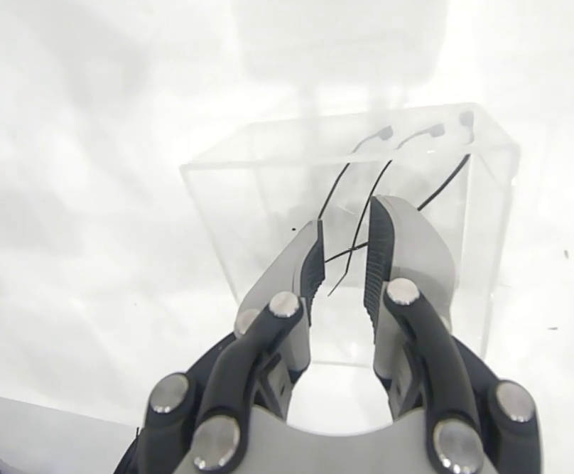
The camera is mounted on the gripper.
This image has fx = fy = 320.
**Question:** How far is it from pixel (163, 437) over to pixel (508, 60), in meters?
**Answer:** 0.13

**Question:** What depth would a depth sensor at the camera report for pixel (339, 257), in meters?
**Answer:** 0.15

**Question:** From pixel (5, 50), how far is pixel (339, 257), in meters?
**Answer:** 0.16

**Question:** Pixel (459, 310) nearer to the lens than pixel (163, 437)?
**Answer:** No.

**Question:** Compute the depth of pixel (508, 60) in camera coordinates. In meters, please.
**Answer:** 0.09

**Question:** Depth of pixel (5, 50) from the viewer, in meters?
**Answer:** 0.15

**Question:** If I'm looking through this camera, how far away is pixel (206, 104), in meters?
**Answer:** 0.13

**Question:** what is distance of pixel (95, 466) to the camera
In meters, please.
**Answer:** 3.05

